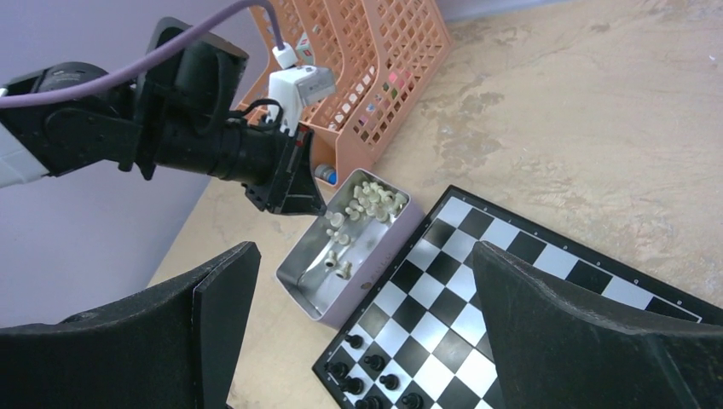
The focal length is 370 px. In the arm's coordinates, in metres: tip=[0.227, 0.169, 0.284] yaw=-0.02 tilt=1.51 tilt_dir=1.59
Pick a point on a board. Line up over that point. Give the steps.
Board: pixel (418, 319)
Going straight down, the gripper lands at: (517, 371)
Gap right in the picture ≈ -0.088 m
Gap up in the picture ≈ 0.060 m
Picture right, in the arm's axes = (cos(yaw), sin(yaw)) = (cos(-0.02), sin(-0.02)) = (1.000, -0.020)
Picture up, in the arm's axes = (-sin(yaw), cos(yaw)) = (0.020, 1.000)
Move = gap right * picture right + gap up * picture up = -0.088 * (1.000, -0.020) + 0.060 * (0.020, 1.000) = (-0.087, 0.062) m
New position = tip + move = (0.227, 0.169) + (-0.087, 0.062) = (0.140, 0.231) m
Distance to move = sqrt((-0.087)^2 + 0.062^2) = 0.107 m
Lined up before moving (within 0.02 m)? 0.107 >= 0.02, so no
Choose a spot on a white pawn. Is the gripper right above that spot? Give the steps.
White pawn: pixel (349, 210)
Going straight down, the gripper lands at: (517, 371)
Gap right in the picture ≈ -0.177 m
Gap up in the picture ≈ 0.229 m
Picture right, in the arm's axes = (cos(yaw), sin(yaw)) = (cos(-0.02), sin(-0.02)) = (1.000, -0.020)
Picture up, in the arm's axes = (-sin(yaw), cos(yaw)) = (0.020, 1.000)
Move = gap right * picture right + gap up * picture up = -0.177 * (1.000, -0.020) + 0.229 * (0.020, 1.000) = (-0.172, 0.233) m
New position = tip + move = (0.227, 0.169) + (-0.172, 0.233) = (0.055, 0.402) m
Distance to move = sqrt((-0.172)^2 + 0.233^2) = 0.290 m
Lined up (within 0.02 m)? 0.290 >= 0.02, so no
